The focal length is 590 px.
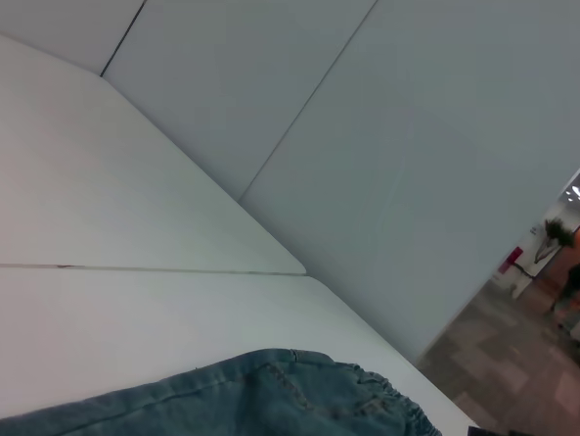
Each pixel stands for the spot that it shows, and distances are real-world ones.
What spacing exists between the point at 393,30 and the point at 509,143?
0.25m

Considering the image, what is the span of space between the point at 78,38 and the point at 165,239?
23.43 inches

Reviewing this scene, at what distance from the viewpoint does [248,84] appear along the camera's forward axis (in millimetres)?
1030

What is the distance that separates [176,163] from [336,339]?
0.42 m

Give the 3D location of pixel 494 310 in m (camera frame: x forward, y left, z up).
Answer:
(5.980, -2.028, -0.915)

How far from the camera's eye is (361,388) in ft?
1.63

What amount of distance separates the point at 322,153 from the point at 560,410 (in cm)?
406.3

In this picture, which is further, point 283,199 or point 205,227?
point 283,199

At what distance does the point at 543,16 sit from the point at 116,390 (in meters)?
0.74

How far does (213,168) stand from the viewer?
104.7 cm

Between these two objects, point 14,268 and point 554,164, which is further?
point 554,164

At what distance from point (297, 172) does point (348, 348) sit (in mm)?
338

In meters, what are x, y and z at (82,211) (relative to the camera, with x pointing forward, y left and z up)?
(0.602, 0.209, 0.007)

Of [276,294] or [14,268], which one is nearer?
[14,268]

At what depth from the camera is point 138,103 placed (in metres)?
1.13

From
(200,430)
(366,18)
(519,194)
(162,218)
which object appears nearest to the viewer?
(200,430)

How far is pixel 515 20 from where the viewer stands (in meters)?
0.85

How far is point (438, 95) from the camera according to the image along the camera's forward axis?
2.894ft

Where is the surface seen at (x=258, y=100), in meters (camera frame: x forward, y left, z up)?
(1.018, 0.054, 0.201)

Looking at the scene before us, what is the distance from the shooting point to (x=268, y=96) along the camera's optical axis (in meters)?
1.01

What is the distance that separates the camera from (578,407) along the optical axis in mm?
4638

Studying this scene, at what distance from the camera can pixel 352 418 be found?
453 millimetres

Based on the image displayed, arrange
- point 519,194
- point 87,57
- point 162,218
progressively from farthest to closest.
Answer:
point 87,57
point 519,194
point 162,218
